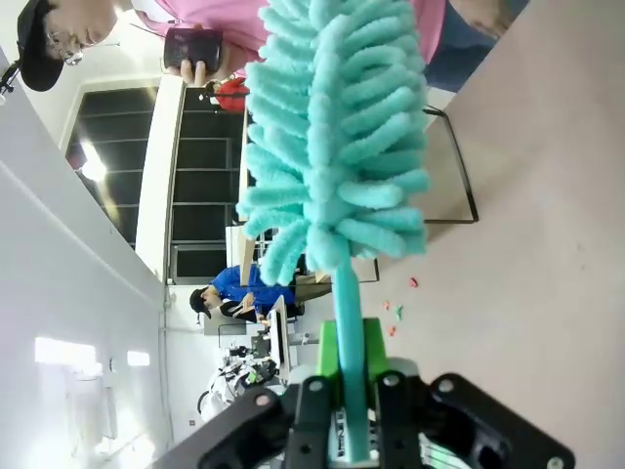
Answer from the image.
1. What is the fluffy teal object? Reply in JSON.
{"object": "duster"}
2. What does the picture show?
A robot gripper holds a fluffy teal duster in a sideways view of a bright room with people in the background.
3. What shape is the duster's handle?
The handle is long, narrow and straight.
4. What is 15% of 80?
12
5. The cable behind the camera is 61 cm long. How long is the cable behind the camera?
61 cm
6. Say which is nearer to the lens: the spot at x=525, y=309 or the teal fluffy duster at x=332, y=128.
It's the teal fluffy duster at x=332, y=128.
